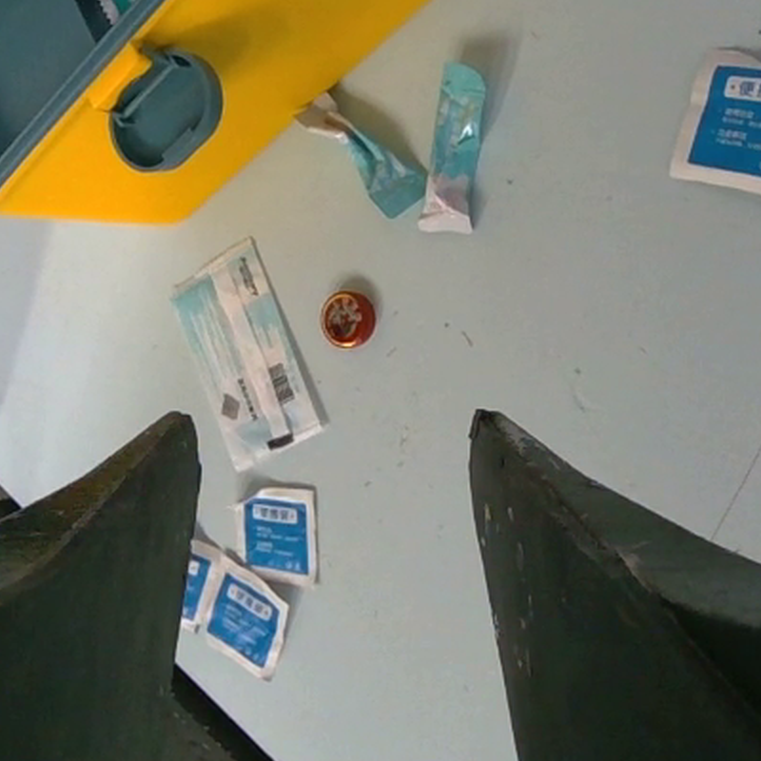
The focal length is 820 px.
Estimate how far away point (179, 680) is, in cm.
45.2
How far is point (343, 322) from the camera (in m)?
0.376
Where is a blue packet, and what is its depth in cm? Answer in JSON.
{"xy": [461, 115], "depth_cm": 34.0}
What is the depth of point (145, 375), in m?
0.455
